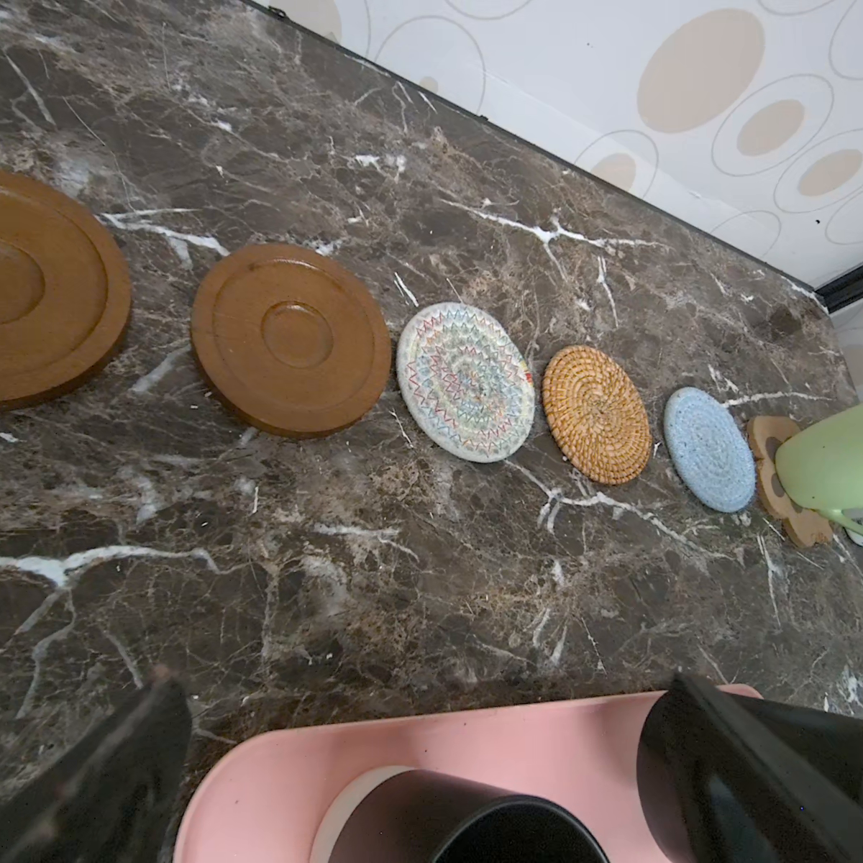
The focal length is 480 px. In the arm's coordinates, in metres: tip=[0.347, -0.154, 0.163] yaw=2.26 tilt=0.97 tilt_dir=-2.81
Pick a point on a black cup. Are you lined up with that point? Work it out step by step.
Black cup: at (840, 744)
Where the gripper would land if lowered straight down: (267, 684)
Offset right in the picture ≈ 0.188 m
Offset up in the picture ≈ -0.020 m
Picture right, in the arm's axes = (cos(yaw), sin(yaw)) = (cos(2.26), sin(2.26)) = (-0.636, 0.772)
Picture up, in the arm's axes = (-sin(yaw), cos(yaw)) = (-0.772, -0.636)
Move = offset right × picture right + offset up × picture up = 0.188 × (-0.636, 0.772) + (-0.020) × (-0.772, -0.636) = (-0.104, 0.158) m
Target = tip + move = (0.347, -0.154) + (-0.104, 0.158) = (0.243, 0.004) m
Distance to move = √((-0.104)² + 0.158²) = 0.189 m
Lined up (within 0.02 m)? 0.189 ≥ 0.02, so no
